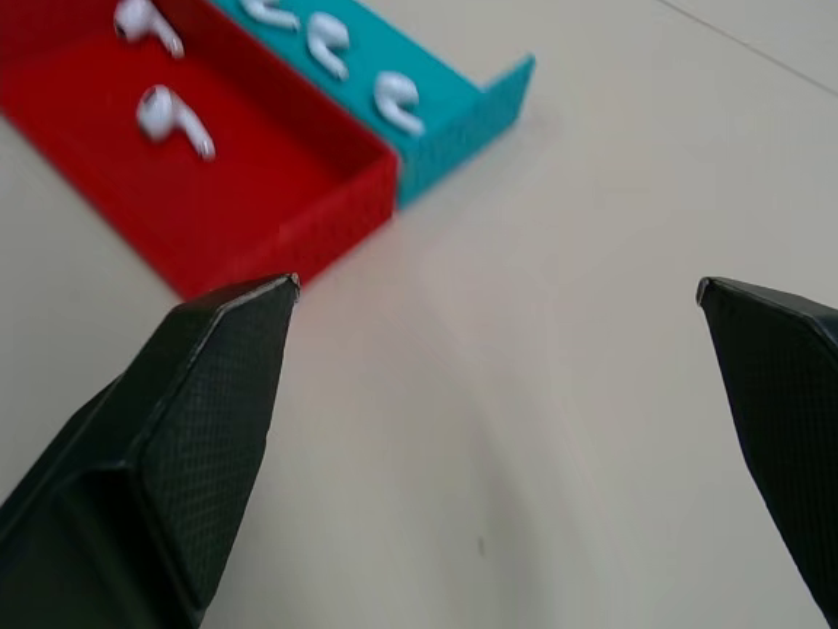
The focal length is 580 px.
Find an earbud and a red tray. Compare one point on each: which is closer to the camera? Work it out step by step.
Earbud: at (137, 18), depth ≈ 28.1 cm
Red tray: at (150, 185), depth ≈ 24.1 cm
Compare the depths: 24.1 < 28.1
Answer: red tray
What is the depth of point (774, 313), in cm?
8.0
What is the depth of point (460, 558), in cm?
18.0
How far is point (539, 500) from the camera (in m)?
0.193
